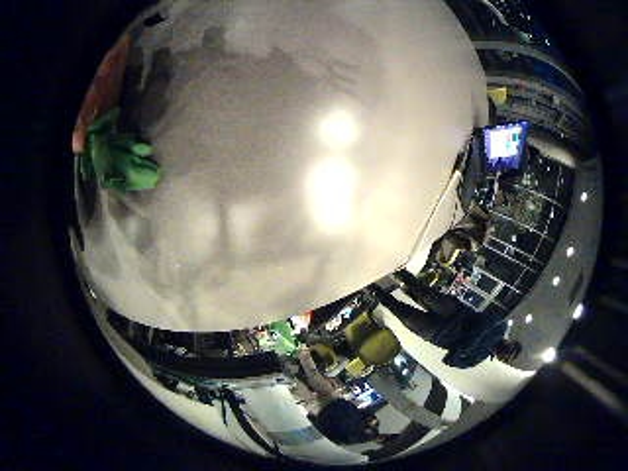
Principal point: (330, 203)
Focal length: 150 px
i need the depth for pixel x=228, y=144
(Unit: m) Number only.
0.088
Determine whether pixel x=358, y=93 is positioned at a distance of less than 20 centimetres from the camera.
Yes.
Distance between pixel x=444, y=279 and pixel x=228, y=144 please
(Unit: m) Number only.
4.341
